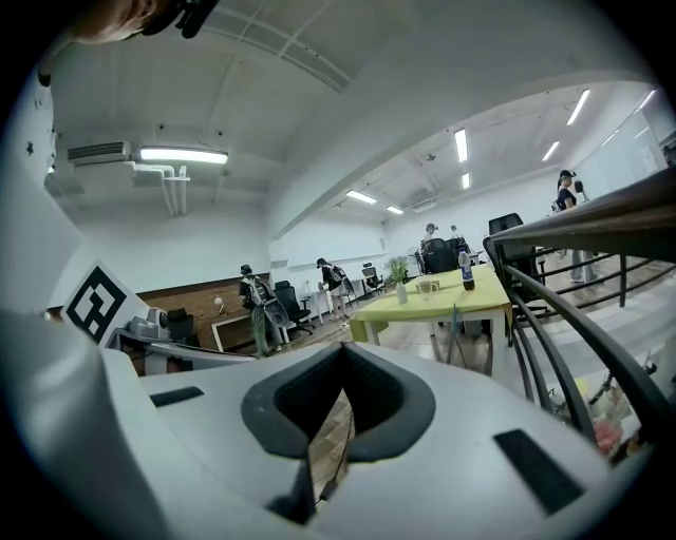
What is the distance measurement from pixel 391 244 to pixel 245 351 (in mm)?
7307

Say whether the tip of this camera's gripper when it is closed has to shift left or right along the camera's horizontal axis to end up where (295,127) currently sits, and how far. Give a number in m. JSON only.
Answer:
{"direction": "left", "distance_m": 0.793}

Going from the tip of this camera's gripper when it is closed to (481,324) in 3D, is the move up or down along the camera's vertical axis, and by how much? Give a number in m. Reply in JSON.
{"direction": "down", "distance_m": 0.630}

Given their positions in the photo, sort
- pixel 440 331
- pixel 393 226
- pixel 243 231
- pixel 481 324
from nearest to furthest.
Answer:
pixel 481 324 → pixel 440 331 → pixel 243 231 → pixel 393 226

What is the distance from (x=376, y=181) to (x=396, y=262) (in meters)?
4.76

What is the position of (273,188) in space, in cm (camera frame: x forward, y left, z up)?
(340.5, 158.5, 182.7)

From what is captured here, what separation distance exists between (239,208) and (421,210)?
274.01 inches

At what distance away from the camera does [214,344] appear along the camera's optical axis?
262.6cm

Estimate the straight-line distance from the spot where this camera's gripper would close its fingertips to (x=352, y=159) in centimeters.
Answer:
231.3

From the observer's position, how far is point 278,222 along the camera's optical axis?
3412mm

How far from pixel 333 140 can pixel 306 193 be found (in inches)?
38.01

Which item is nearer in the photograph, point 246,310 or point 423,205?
point 246,310

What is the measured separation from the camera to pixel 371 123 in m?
1.60

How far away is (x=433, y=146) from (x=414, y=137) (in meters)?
3.27

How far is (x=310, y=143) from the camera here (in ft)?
7.76

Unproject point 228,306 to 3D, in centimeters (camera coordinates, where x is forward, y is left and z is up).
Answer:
(301.8, 242.4, -88.9)

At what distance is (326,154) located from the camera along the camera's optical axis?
2.18 meters

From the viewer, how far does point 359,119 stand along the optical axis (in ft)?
5.52

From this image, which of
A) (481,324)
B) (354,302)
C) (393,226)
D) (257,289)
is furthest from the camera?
(393,226)

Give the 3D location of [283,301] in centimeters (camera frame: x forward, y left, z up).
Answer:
(354.8, 131.3, -82.5)

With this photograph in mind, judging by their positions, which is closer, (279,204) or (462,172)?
(279,204)

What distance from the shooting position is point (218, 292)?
9.578ft

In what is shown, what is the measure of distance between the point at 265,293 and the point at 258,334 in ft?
2.43

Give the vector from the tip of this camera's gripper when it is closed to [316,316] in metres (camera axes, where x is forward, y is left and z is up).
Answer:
(4.296, 0.673, -1.410)

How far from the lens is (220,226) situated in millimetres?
3094

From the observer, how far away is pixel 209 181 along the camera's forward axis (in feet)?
8.43
